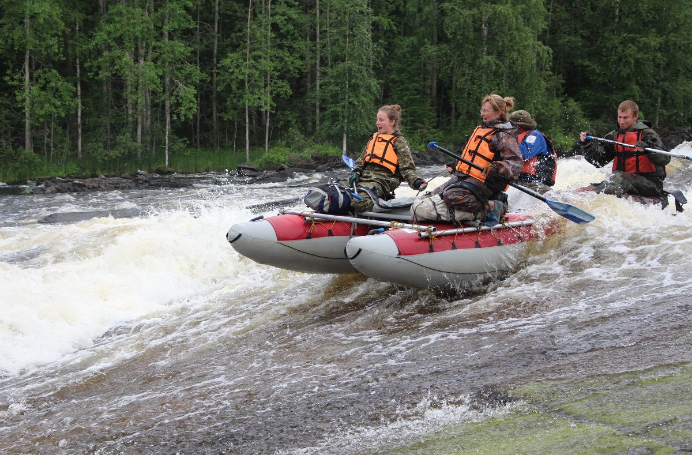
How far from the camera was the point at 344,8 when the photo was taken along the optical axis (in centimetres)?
4494

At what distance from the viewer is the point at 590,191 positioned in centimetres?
1348

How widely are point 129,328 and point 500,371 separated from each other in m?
4.70

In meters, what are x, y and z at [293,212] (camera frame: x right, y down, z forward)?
(-0.47, -0.14, 11.46)

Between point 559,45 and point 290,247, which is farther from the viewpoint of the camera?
point 559,45

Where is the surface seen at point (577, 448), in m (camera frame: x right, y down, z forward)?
(0.98, 0.94, 5.34)

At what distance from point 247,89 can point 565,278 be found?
3508 cm

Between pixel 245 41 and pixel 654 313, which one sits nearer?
pixel 654 313

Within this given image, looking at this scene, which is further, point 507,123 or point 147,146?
point 147,146

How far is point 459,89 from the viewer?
5256 cm

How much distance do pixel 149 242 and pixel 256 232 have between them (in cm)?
475

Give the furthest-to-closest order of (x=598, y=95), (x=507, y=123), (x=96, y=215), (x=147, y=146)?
(x=598, y=95) → (x=147, y=146) → (x=96, y=215) → (x=507, y=123)

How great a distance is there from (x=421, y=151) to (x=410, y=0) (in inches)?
311

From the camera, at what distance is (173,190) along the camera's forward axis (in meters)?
31.6

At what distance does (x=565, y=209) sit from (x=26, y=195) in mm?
20694

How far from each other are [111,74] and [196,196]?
56.0 ft

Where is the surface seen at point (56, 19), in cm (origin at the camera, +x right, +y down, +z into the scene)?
(-842, -606, 3678)

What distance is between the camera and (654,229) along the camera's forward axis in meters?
11.9

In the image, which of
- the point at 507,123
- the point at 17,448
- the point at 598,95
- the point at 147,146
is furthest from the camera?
the point at 598,95

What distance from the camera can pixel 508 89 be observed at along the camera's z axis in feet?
150

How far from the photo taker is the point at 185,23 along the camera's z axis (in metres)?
42.4

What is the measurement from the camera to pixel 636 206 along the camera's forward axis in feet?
42.1

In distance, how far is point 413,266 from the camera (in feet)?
32.3
